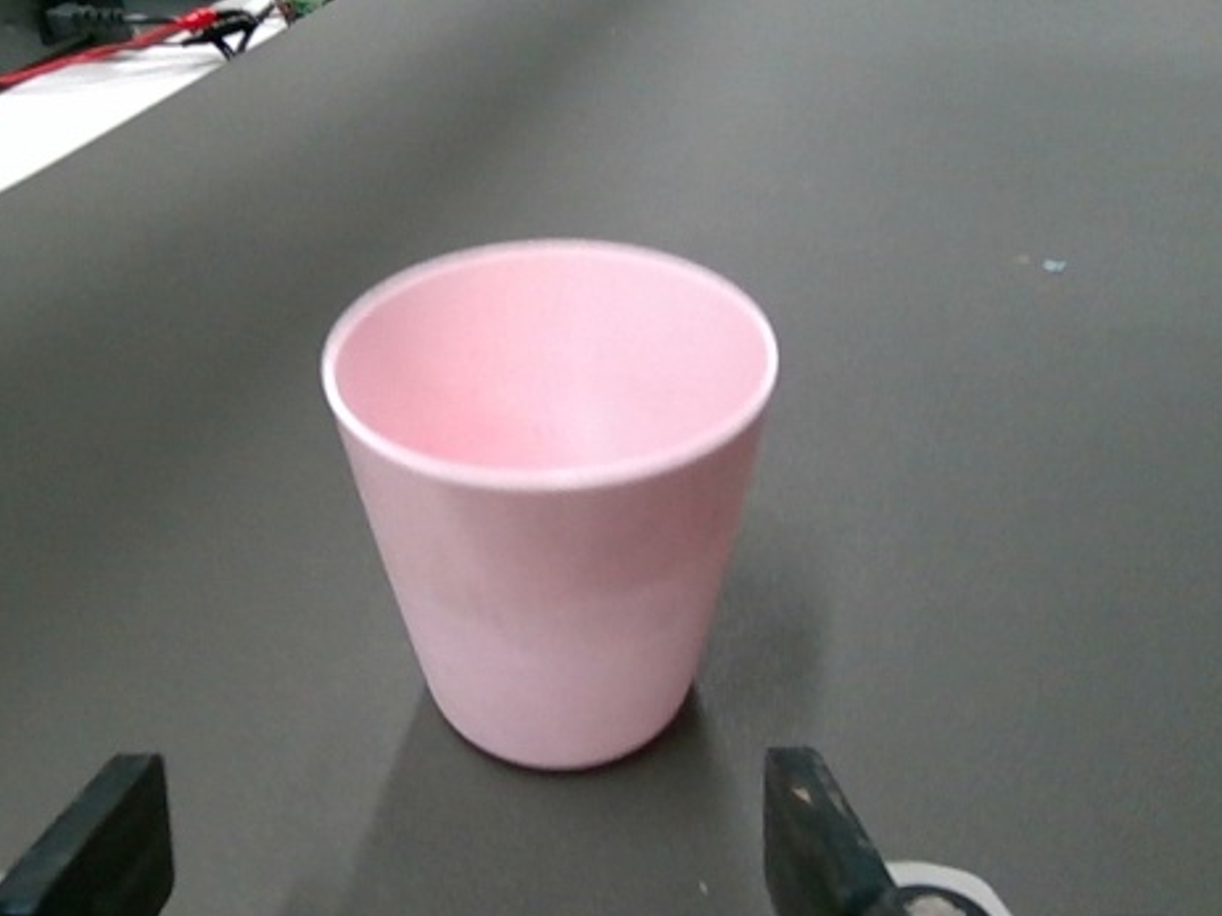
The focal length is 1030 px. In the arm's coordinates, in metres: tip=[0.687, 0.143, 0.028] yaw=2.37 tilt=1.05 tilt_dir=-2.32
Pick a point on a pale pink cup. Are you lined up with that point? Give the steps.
Pale pink cup: at (547, 402)
Spot straight below the gripper: (485, 906)
Gap right in the picture ≈ 0.016 m
Gap up in the picture ≈ 0.081 m
Picture right, in the arm's axes = (cos(yaw), sin(yaw)) = (cos(2.37), sin(2.37)) = (-0.717, 0.697)
Picture up, in the arm's axes = (-sin(yaw), cos(yaw)) = (-0.697, -0.717)
Move = gap right × picture right + gap up × picture up = 0.016 × (-0.717, 0.697) + 0.081 × (-0.697, -0.717) = (-0.068, -0.047) m
Goal = tip + move = (0.687, 0.143) + (-0.068, -0.047) = (0.619, 0.096) m
Length of the move = √((-0.068)² + (-0.047)²) = 0.083 m
Lined up (within 0.02 m)? 0.083 ≥ 0.02, so no
